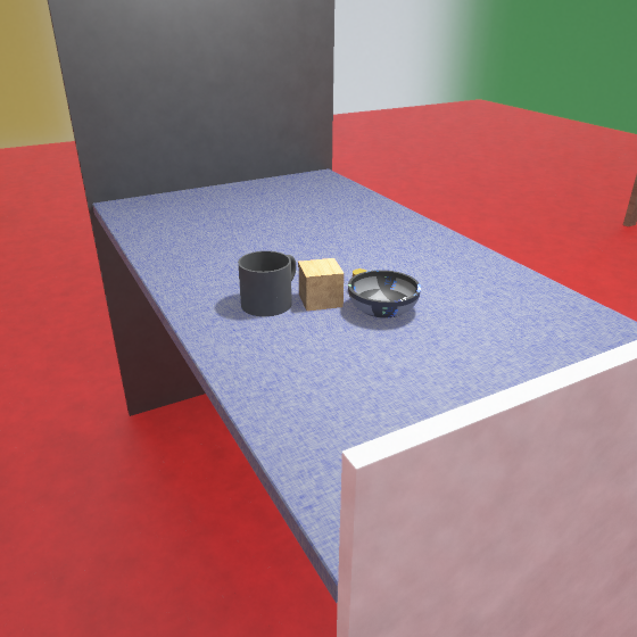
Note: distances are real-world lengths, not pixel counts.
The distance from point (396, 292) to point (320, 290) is 13.7 cm.
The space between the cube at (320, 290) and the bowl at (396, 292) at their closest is 0.7 cm.
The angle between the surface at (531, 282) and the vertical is 90 deg.
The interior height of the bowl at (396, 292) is 4.1 cm.
